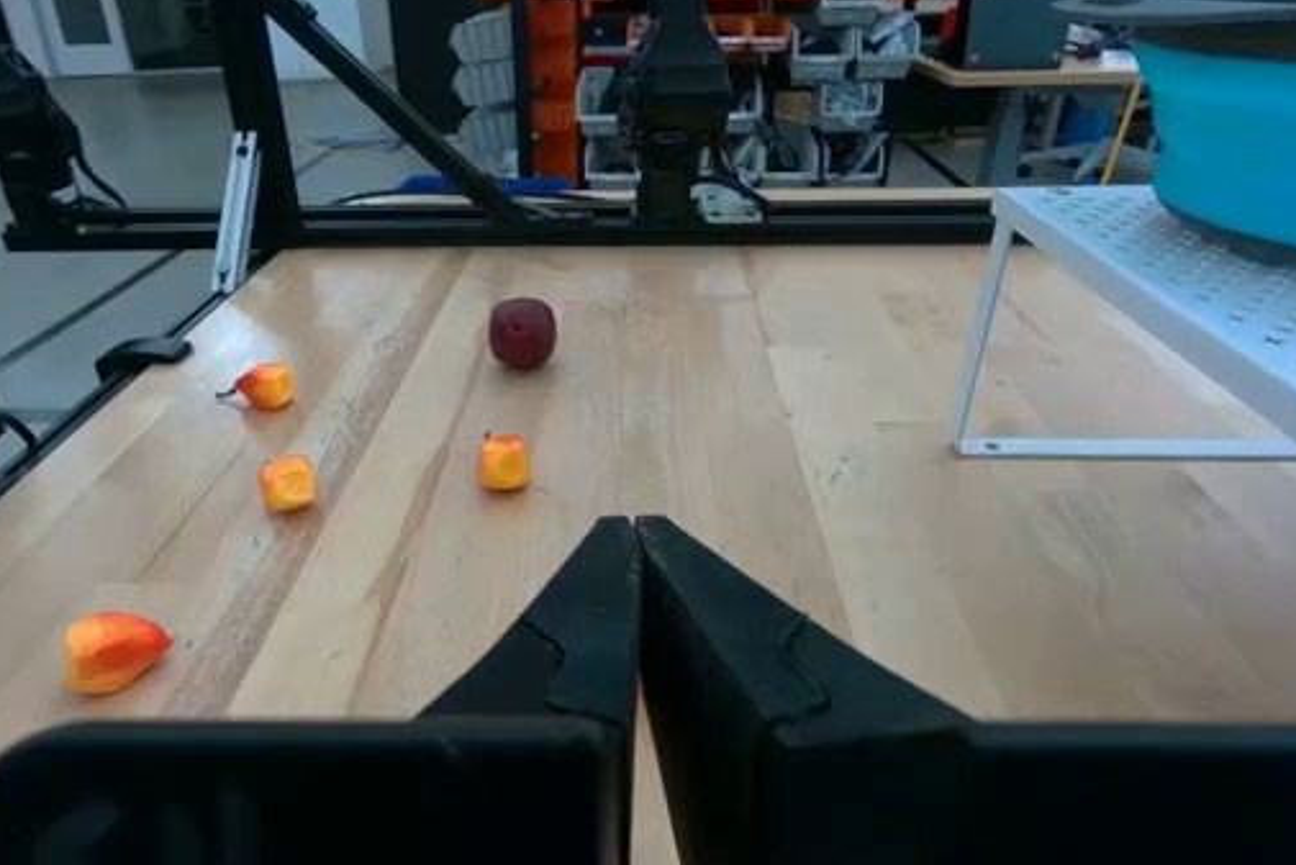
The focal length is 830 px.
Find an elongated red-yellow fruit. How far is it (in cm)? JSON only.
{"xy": [119, 642], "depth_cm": 31.0}
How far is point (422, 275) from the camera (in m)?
0.706
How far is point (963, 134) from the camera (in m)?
3.632
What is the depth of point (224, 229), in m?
0.708
